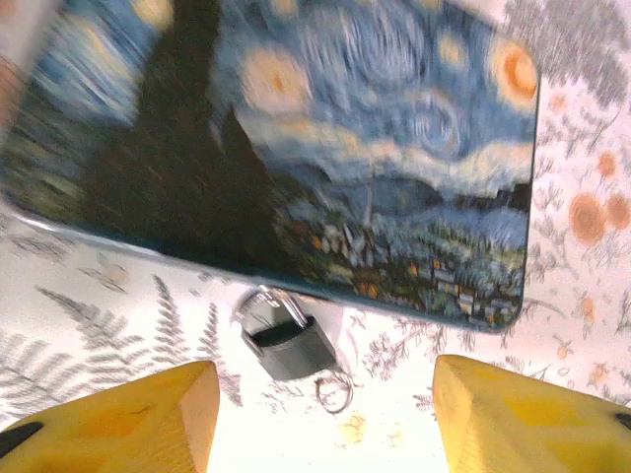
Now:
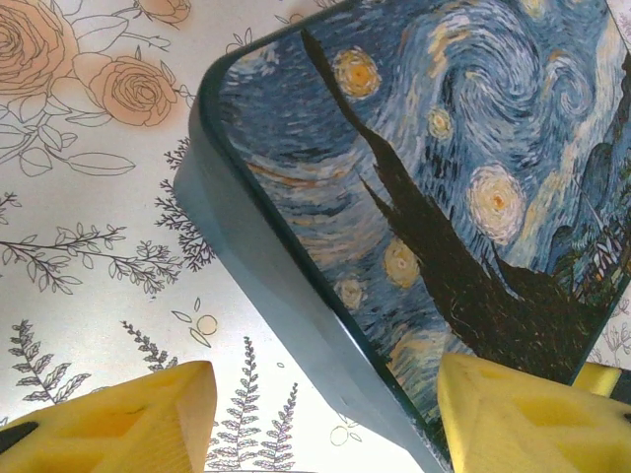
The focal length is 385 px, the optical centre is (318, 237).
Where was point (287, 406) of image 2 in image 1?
[210, 324]
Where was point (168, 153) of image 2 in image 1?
hidden
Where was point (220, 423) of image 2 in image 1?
[151, 350]
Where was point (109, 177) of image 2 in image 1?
out of view
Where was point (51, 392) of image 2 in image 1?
out of view
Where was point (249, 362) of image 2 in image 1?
[164, 296]
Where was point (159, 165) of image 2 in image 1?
hidden
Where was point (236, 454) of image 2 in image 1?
hidden
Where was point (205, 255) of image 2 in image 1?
hidden
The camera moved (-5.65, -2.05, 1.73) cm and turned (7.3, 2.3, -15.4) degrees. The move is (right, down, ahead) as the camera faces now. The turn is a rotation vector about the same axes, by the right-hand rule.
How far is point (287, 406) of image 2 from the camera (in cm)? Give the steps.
In image 1: (210, 324)
Lens distortion: small
With the camera's turn undone = (210, 324) rotated by (-7.3, -2.3, 15.4) degrees = (162, 342)
Shift in x = 162 − 287 = -125 px
Pixels from centre = 162 − 318 = -156 px
Depth = (focal length × move right − pixels from centre × move ahead) / shift = (385 × (-5.65) − (-156) × 1.73) / (-125) = (-2175.25 − (-269.88)) / (-125) = -1905.37 / (-125) = 15.2 cm
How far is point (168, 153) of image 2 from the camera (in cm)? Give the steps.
In image 1: hidden, so can't triangulate
Estimated depth ≈ 14.3 cm
